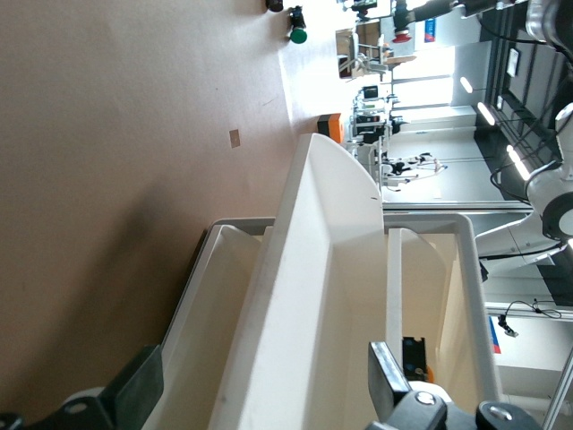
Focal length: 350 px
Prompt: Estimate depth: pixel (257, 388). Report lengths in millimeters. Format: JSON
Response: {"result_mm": 192}

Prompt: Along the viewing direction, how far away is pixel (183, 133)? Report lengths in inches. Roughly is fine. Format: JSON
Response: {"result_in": 15}

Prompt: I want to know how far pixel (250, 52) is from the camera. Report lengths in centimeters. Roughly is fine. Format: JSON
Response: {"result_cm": 55}

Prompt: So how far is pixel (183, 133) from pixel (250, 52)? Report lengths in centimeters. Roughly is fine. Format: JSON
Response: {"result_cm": 26}

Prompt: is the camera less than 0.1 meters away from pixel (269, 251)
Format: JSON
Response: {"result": false}

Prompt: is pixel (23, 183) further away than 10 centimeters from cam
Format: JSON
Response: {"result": true}

